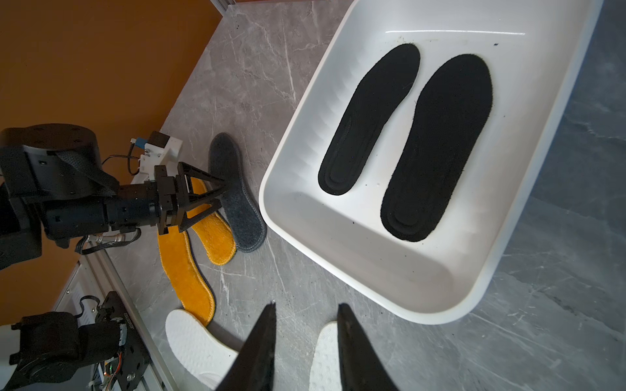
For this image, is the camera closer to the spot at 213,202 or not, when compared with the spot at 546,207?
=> No.
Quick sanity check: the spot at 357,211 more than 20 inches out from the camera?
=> No.
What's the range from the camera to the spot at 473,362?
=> Approximately 8.3 inches.
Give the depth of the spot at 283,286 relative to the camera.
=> I'd say 12.6 inches.
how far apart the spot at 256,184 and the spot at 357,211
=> roughly 7.6 inches
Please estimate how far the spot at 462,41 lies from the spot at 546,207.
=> They're about 8.6 inches apart.
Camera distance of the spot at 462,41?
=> The depth is 11.6 inches.
